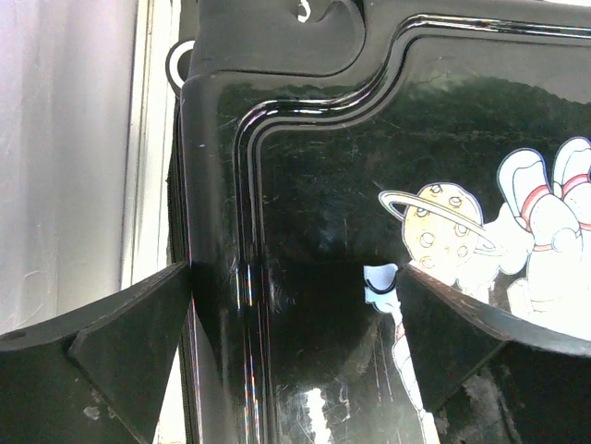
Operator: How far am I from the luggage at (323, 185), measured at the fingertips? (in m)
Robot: I'd put it at 0.038 m.
